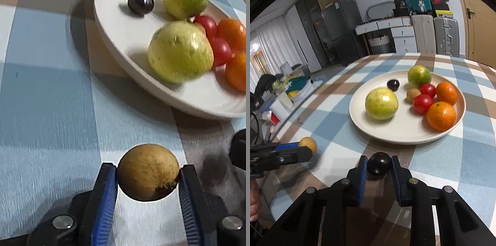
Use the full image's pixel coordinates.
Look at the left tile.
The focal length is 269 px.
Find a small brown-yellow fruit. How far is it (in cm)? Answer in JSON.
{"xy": [148, 172], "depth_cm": 11.2}
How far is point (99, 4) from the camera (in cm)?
22.4
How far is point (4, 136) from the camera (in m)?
0.141
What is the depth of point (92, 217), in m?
0.081
